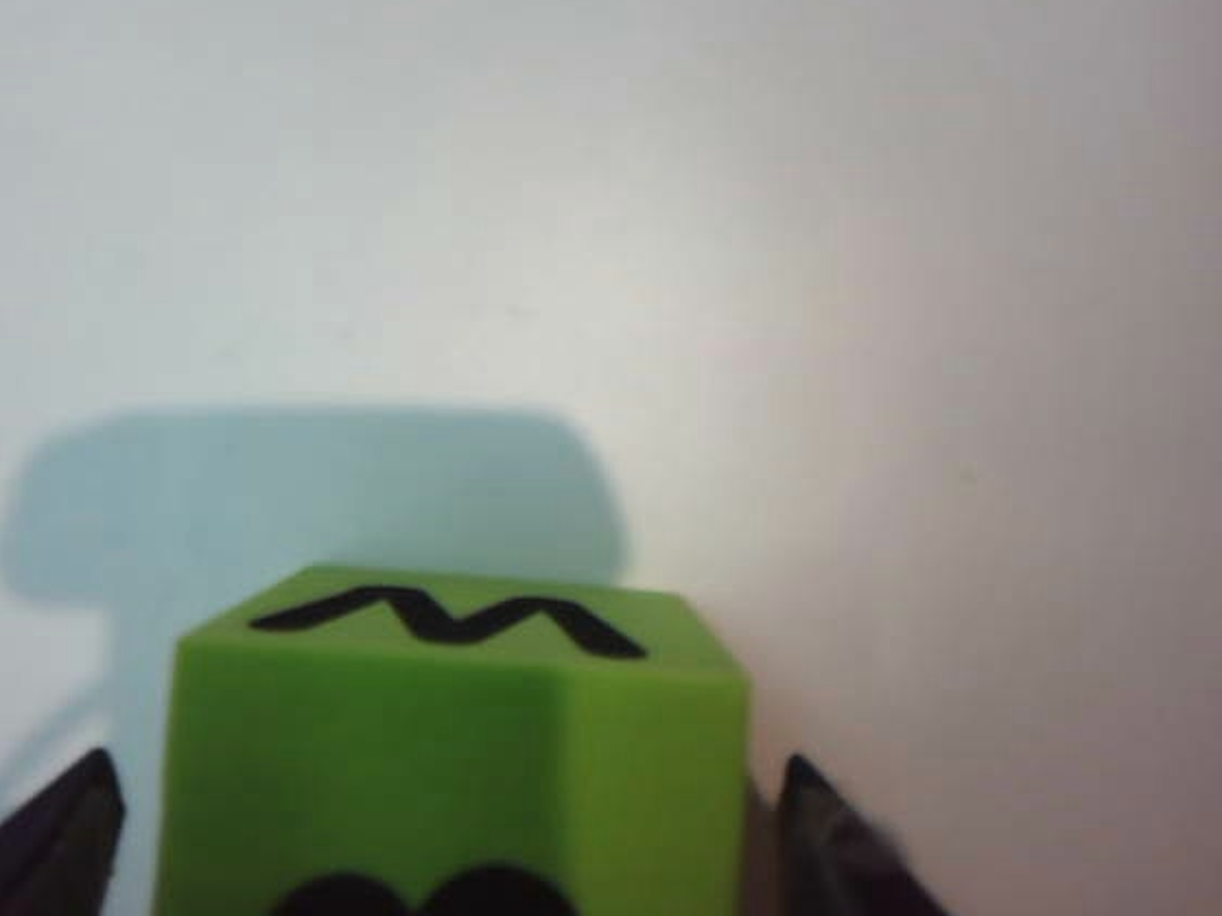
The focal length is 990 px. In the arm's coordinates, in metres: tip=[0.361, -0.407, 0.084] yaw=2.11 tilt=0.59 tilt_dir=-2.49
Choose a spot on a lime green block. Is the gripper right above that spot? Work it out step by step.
Lime green block: at (339, 742)
Where the gripper would land: (444, 791)
Error right in the image: about -0.008 m
Error up in the image: about 0.007 m
Image right, in the arm's axes = (cos(yaw), sin(yaw)) = (cos(2.11), sin(2.11)) = (-0.513, 0.858)
Image up, in the arm's axes = (-sin(yaw), cos(yaw)) = (-0.858, -0.513)
Move = error right * image right + error up * image up = -0.008 * (-0.513, 0.858) + 0.007 * (-0.858, -0.513) = (-0.002, -0.010) m
Target = tip + move = (0.361, -0.407) + (-0.002, -0.010) = (0.359, -0.417) m
Distance to move = sqrt((-0.002)^2 + (-0.010)^2) = 0.010 m
Lined up (within 0.02 m)? 0.010 < 0.02, so yes
